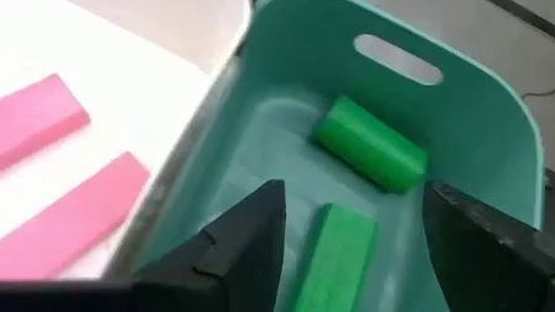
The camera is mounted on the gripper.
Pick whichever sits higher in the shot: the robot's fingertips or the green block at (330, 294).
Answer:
In the shot, the robot's fingertips appear higher than the green block at (330, 294).
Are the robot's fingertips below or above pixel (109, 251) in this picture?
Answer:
In the picture, the robot's fingertips are above pixel (109, 251).
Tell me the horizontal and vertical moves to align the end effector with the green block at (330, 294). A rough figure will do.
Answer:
Slide 0 inches left and 4 inches down.
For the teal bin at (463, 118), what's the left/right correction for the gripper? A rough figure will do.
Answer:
It comes to 3 inches right.
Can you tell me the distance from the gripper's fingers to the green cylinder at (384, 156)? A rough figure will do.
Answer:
Something like 4 inches.
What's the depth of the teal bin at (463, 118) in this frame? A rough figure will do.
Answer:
Roughly 8 inches.
